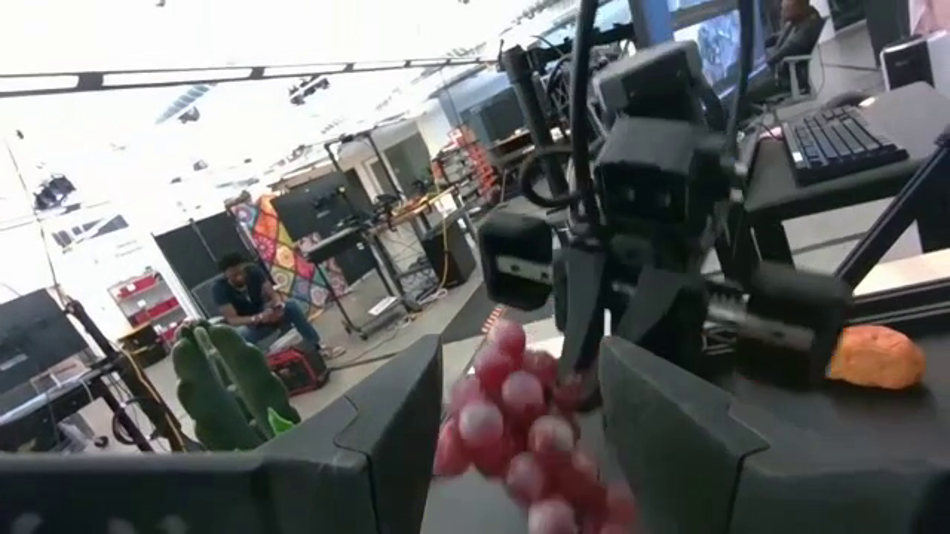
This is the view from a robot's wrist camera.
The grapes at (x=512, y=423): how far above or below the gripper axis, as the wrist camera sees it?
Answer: Around 67 millimetres down, I think.
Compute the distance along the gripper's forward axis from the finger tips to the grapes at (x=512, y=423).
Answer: 62 millimetres along the approach axis.
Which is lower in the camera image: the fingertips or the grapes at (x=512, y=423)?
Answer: In the camera image, the grapes at (x=512, y=423) appears lower than the fingertips.
